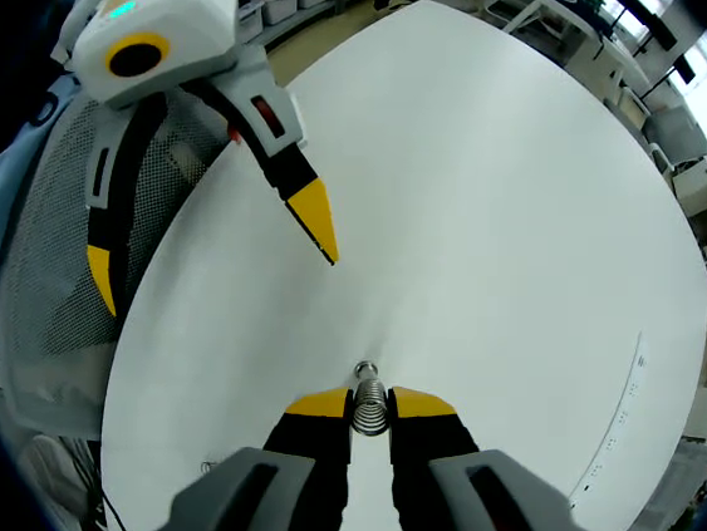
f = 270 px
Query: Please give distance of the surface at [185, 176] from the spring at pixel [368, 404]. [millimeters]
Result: 289 mm
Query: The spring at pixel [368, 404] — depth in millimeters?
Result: 99 mm
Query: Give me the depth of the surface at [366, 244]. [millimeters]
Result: 214 mm
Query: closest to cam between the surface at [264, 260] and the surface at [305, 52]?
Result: The surface at [264, 260]
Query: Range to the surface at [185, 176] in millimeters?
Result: 242 mm
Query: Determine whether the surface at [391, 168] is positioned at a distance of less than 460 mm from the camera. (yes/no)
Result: Yes
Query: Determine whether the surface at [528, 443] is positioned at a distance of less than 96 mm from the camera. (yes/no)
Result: No
